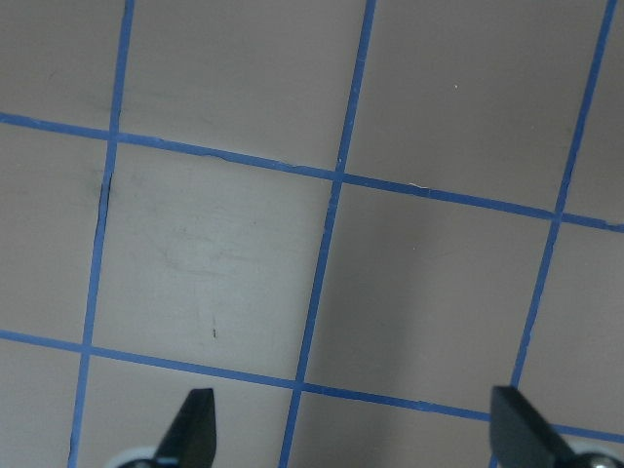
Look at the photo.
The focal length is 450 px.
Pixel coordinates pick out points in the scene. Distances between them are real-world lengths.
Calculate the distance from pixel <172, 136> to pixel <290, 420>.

0.340m

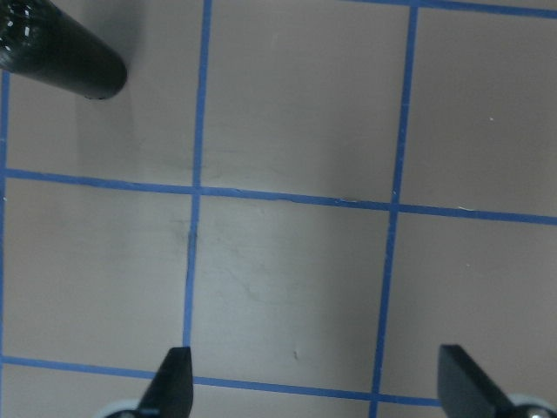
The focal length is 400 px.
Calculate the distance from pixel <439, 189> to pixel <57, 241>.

0.470m

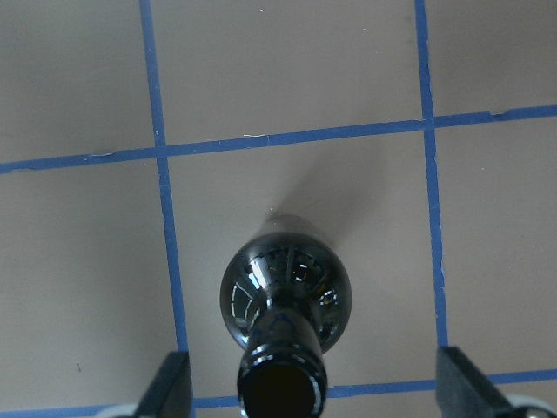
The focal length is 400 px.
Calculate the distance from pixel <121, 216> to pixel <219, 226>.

0.092m

